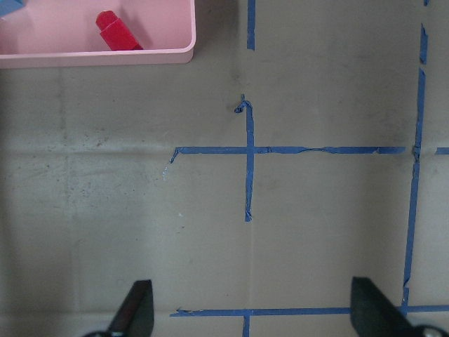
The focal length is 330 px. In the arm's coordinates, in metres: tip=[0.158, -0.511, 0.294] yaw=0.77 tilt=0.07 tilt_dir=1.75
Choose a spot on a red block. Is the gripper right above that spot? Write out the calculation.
Red block: pixel (116, 33)
Spot straight below the gripper: (227, 198)
Error right in the image ≈ -0.133 m
Error up in the image ≈ 0.212 m
Image right, in the arm's axes = (cos(yaw), sin(yaw)) = (cos(0.77), sin(0.77)) = (0.718, 0.696)
Image up, in the arm's axes = (-sin(yaw), cos(yaw)) = (-0.696, 0.718)
Move = error right × image right + error up × image up = -0.133 × (0.718, 0.696) + 0.212 × (-0.696, 0.718) = (-0.243, 0.060) m
New position = tip + move = (0.158, -0.511) + (-0.243, 0.060) = (-0.085, -0.451) m
Length of the move = √((-0.243)² + 0.060²) = 0.250 m
Lined up (within 0.02 m)? 0.250 ≥ 0.02, so no
